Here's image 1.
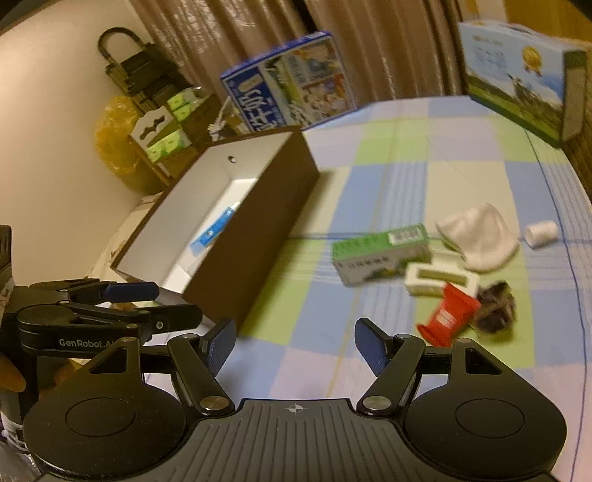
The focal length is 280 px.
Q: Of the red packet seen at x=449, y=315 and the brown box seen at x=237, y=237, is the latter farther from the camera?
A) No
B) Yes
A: B)
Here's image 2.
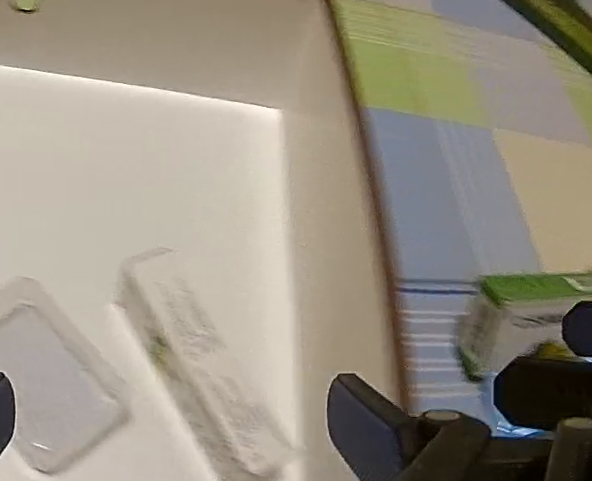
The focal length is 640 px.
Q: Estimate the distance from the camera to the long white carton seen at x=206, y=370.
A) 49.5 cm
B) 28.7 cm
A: B)
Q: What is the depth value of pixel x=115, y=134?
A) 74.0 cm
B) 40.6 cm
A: B)
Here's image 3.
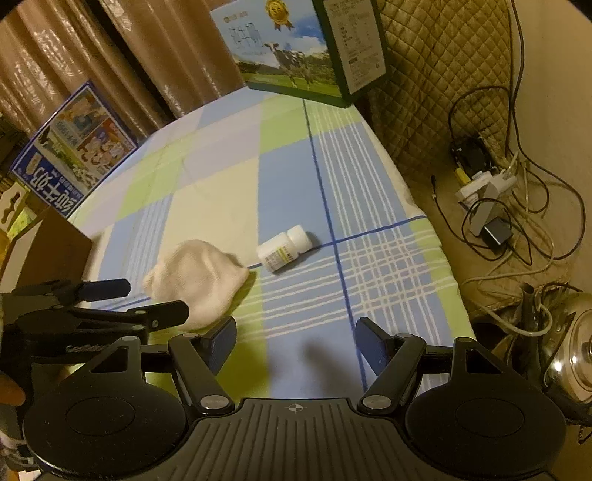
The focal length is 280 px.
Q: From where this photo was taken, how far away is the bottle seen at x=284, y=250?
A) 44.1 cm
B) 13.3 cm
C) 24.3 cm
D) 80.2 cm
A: C)
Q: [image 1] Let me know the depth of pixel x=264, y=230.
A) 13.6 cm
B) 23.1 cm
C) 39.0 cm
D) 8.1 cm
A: C)
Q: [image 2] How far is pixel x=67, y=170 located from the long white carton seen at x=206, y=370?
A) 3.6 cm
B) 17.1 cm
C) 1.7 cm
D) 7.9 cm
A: B)
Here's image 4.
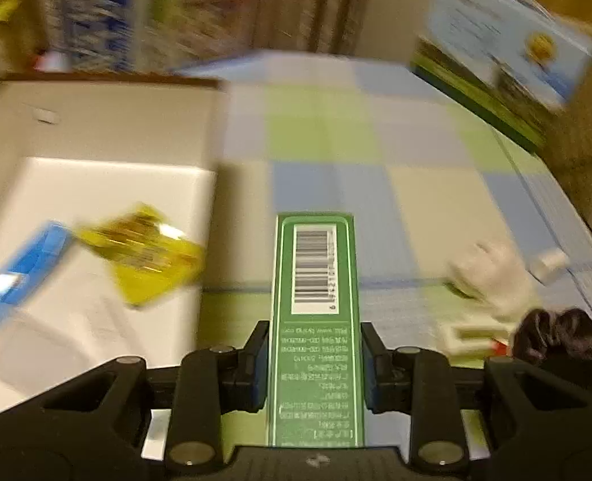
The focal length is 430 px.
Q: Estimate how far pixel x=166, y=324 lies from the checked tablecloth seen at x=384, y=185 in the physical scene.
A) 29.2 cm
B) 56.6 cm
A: A)
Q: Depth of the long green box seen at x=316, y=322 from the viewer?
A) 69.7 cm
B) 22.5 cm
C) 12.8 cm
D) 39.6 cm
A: C)
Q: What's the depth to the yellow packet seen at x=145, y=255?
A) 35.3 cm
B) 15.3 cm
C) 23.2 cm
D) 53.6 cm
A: A)
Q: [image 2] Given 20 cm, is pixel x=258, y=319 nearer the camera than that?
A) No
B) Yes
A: A)
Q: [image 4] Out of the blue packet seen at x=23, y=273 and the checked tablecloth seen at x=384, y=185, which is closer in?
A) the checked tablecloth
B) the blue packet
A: B)
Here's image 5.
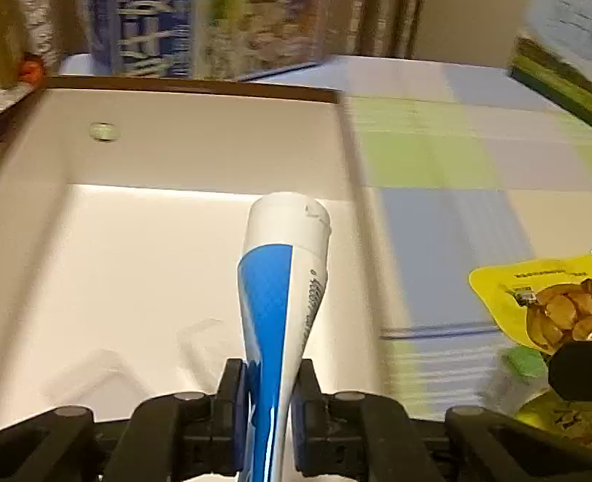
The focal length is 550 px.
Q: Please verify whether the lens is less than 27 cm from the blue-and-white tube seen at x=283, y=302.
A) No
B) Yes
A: B)
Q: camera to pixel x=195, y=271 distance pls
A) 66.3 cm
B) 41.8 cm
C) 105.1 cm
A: B)
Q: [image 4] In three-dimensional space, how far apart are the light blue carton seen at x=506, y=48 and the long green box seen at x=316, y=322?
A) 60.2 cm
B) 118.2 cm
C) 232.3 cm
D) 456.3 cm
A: A)
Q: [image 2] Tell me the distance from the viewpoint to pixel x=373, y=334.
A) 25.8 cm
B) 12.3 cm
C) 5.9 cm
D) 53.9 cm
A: A)
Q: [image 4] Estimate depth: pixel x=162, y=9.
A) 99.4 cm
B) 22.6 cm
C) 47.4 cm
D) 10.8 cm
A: C)
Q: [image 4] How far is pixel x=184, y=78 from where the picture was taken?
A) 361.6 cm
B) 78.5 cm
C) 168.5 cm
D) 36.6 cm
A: D)
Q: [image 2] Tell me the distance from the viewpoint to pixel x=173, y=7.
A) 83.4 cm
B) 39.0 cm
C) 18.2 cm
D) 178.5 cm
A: B)
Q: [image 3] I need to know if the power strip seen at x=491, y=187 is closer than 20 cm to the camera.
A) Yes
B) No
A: B)
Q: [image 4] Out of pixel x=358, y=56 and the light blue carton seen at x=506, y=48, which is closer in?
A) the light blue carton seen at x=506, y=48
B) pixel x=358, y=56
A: A)
